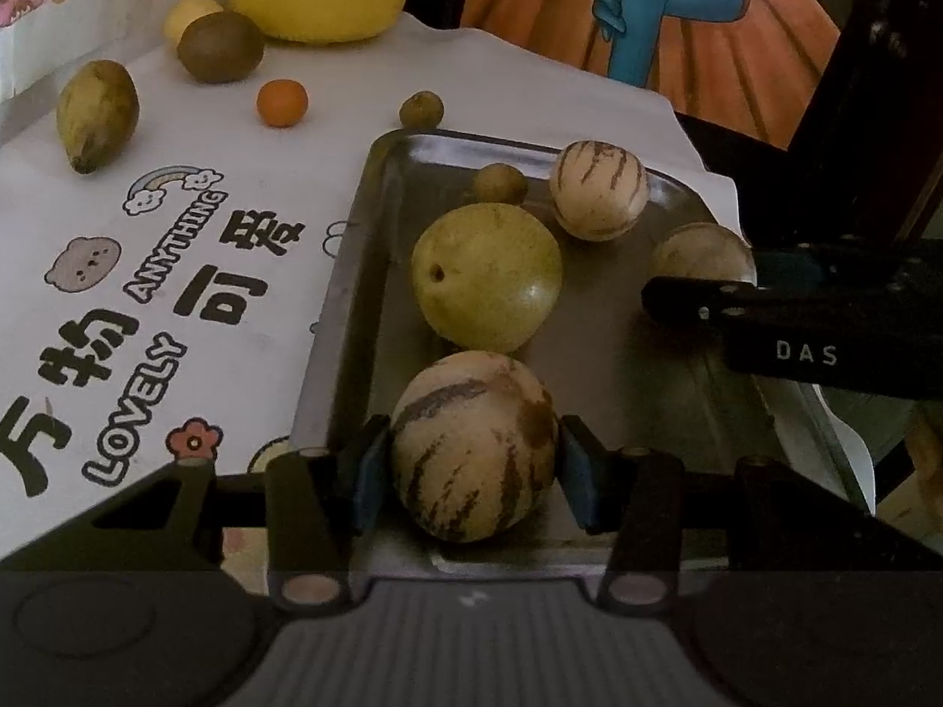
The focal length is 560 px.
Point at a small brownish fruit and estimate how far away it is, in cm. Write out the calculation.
Location: (500, 184)
Opposite edges: (473, 181), (527, 185)
Size in the image = √((527 - 473)² + (185 - 181)²) = 54 px
True size ≈ 2.8 cm
Depth = focal length × true size / size in the image = 560 × 2.8 / 54 = 29.0 cm
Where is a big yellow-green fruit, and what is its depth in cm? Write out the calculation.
Location: (486, 278)
Opposite edges: (441, 335), (528, 213)
Size in the image = √((528 - 441)² + (335 - 213)²) = 150 px
True size ≈ 5.2 cm
Depth = focal length × true size / size in the image = 560 × 5.2 / 150 = 19.4 cm
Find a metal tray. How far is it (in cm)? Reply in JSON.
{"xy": [350, 314], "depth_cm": 19.5}
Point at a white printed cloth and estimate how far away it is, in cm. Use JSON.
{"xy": [19, 254], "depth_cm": 18.9}
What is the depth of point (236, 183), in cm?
26.8
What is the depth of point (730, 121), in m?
0.820
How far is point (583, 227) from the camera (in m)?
0.269
